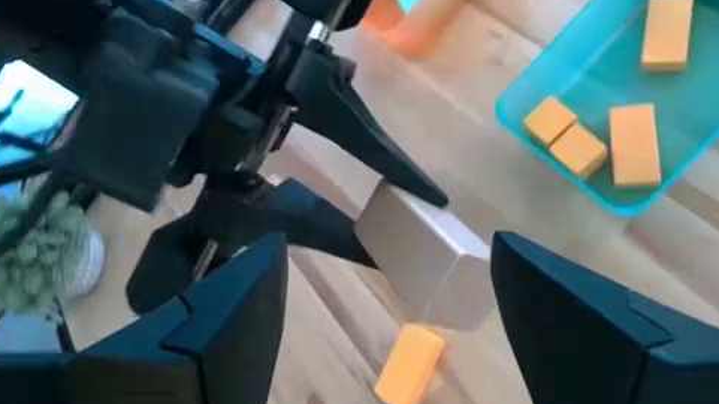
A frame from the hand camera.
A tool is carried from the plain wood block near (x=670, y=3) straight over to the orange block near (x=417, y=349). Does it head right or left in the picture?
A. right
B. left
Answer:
B
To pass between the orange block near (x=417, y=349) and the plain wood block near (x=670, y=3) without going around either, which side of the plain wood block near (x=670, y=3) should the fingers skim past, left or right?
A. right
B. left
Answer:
B
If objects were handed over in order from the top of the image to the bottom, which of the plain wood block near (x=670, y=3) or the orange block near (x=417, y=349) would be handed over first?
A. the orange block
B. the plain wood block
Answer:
B
